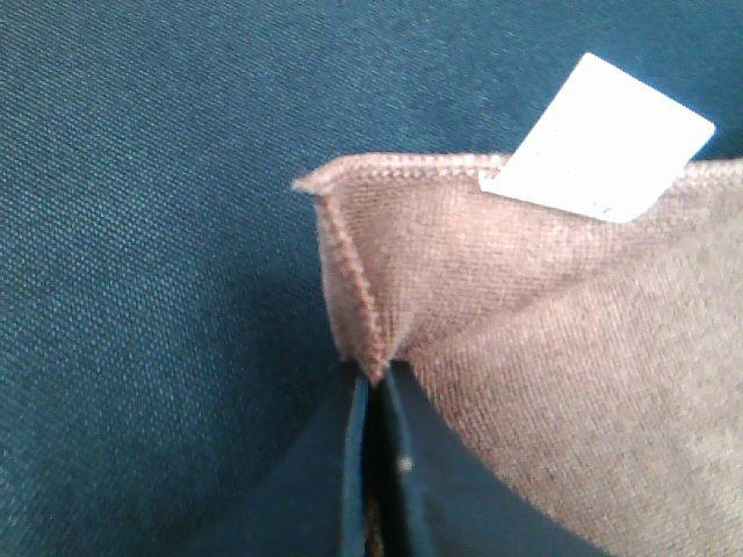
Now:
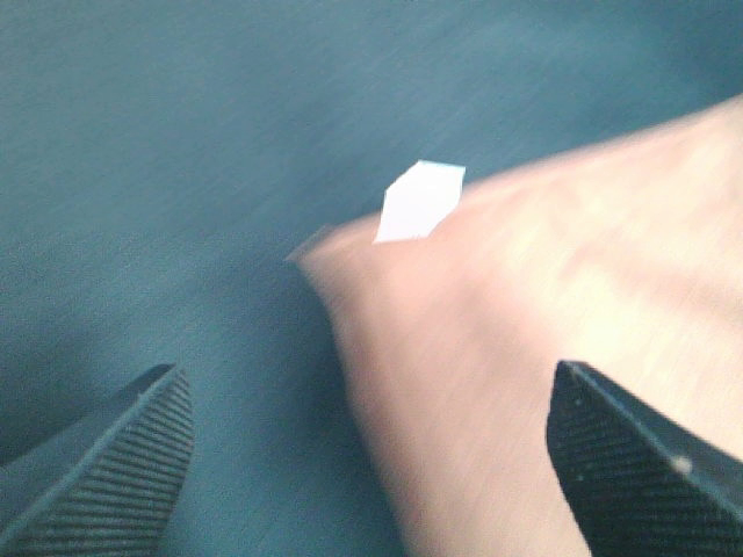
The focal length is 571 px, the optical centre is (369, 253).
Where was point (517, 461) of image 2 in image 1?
out of view
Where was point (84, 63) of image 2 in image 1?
out of view
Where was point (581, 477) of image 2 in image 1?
on the gripper
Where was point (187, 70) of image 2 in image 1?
out of view
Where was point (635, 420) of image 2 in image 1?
on the gripper
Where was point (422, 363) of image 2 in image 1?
hidden
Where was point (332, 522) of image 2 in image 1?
out of view
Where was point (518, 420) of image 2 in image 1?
out of view
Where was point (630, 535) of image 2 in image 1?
on the gripper
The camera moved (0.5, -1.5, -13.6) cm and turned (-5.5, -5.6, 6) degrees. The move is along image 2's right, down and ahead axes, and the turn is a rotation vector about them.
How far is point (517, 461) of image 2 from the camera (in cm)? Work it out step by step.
Same point in image 1: out of view, so can't triangulate
Depth ≈ 27.7 cm
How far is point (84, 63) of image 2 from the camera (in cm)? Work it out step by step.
Same point in image 1: out of view, so can't triangulate
Depth ≈ 37.6 cm
